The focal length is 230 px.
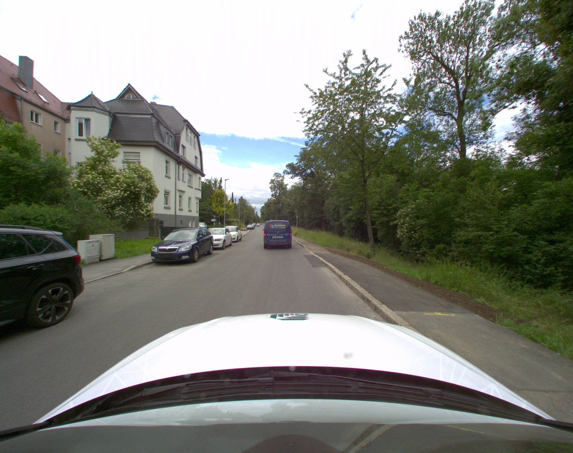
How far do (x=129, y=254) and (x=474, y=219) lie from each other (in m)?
17.3

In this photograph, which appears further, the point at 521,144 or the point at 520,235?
the point at 520,235

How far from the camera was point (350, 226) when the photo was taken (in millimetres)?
26819

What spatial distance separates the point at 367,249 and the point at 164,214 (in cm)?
2070

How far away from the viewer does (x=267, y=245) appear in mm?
15289

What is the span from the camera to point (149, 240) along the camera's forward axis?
15.8 m

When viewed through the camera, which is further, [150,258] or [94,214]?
[94,214]

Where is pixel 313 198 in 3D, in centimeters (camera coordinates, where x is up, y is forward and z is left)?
(588, 4983, -585)

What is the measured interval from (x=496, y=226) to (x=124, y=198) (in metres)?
22.8

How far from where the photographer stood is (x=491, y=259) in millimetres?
11495

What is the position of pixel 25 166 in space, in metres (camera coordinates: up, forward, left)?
(2.60, 10.18, 11.49)

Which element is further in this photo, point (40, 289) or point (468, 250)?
point (468, 250)

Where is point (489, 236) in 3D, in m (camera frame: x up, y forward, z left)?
(-0.47, 11.15, -9.77)

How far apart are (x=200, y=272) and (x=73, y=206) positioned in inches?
335

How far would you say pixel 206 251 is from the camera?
11.9 metres

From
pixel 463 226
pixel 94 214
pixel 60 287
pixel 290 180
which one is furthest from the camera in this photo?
pixel 290 180

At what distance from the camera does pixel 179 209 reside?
92.9 ft

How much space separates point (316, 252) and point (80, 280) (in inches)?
399

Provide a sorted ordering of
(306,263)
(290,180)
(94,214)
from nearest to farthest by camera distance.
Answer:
1. (306,263)
2. (94,214)
3. (290,180)

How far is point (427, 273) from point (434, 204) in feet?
35.8

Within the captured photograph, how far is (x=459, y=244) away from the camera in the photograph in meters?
13.0

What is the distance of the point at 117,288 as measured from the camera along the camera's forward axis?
5.71 metres

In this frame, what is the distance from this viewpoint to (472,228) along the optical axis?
44.5ft
